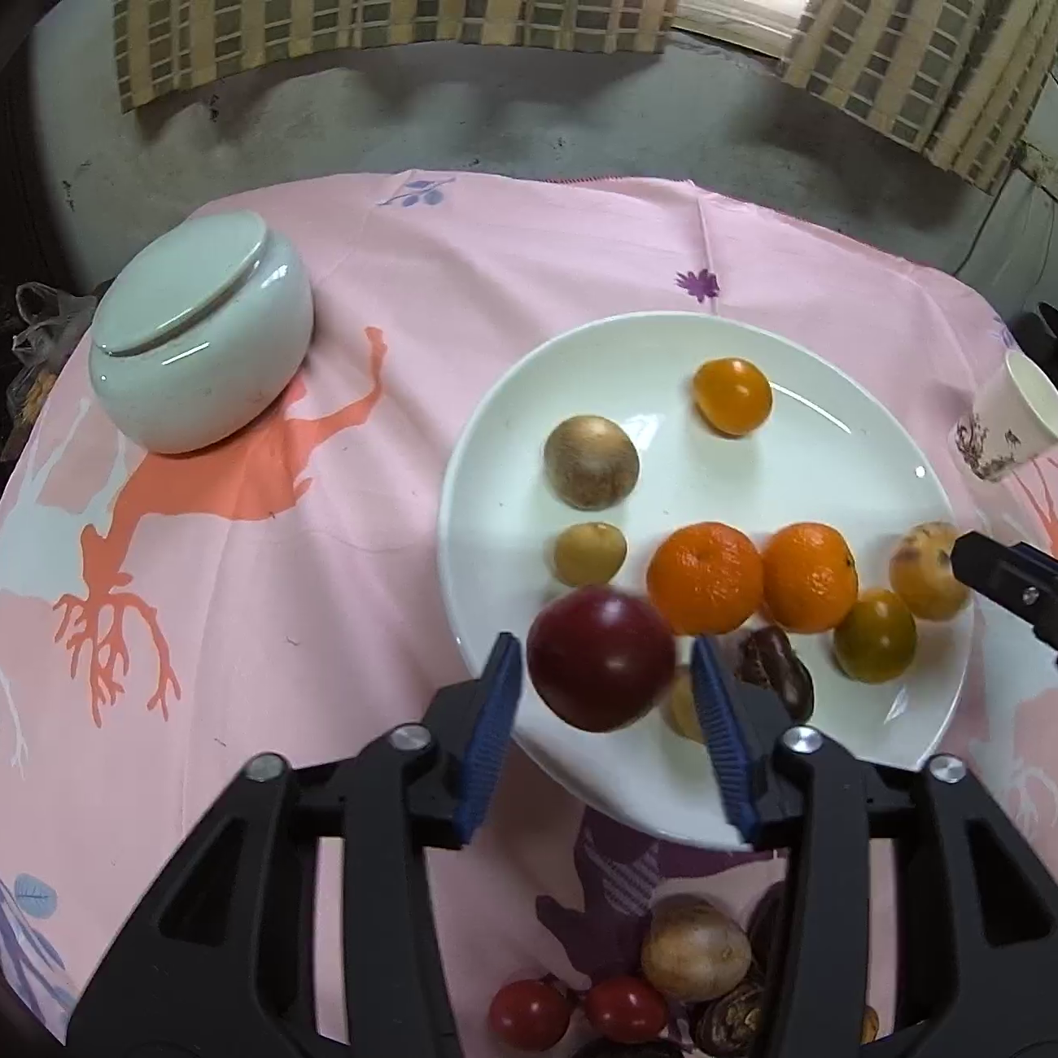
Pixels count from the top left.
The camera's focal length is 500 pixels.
**Is it false that the brown fruit at pixel (590, 462) is closer to the camera than the dark red plum? Answer in JSON.**
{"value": "yes"}

**In this photo, which way should my eyes move to go from the dark red plum to the pale lidded jar, right or left? Answer in JSON.**
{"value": "left"}

**If the image were displayed upside down on a monitor, which of the dark red plum or the pale lidded jar would a viewer see further down the screen? Answer in JSON.**
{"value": "the pale lidded jar"}

**If each object's y is its pixel distance from the top edge of the image, which is farther from zero, the pale lidded jar or the dark red plum? Answer in JSON.**
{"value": "the dark red plum"}

**Sweeping across the picture rightward, which of the brown fruit at pixel (590, 462) or the pale lidded jar gets touched first? Answer in JSON.**
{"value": "the pale lidded jar"}

**Pushing the small orange at pixel (732, 397) leftward: does that bring it nearer the image centre? Answer in JSON.**
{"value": "yes"}

